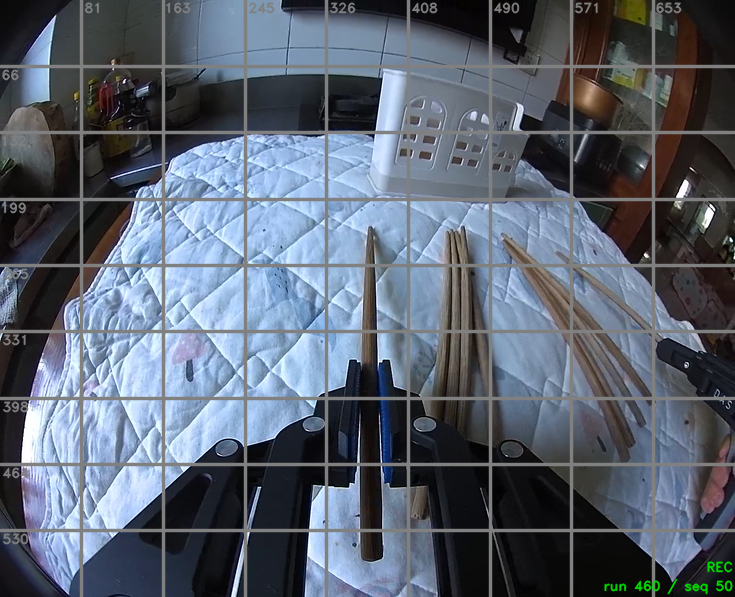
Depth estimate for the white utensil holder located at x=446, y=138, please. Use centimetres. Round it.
26
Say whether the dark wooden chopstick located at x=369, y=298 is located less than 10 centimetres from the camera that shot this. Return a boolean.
False
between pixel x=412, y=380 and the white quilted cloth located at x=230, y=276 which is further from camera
white quilted cloth located at x=230, y=276
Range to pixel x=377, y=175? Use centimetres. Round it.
30
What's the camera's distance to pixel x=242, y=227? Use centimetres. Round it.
24
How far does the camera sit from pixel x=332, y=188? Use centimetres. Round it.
30
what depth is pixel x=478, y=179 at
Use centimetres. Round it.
31
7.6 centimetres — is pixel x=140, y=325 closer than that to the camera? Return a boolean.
False
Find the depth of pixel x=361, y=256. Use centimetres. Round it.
23
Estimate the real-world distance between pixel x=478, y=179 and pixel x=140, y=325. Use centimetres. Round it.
38
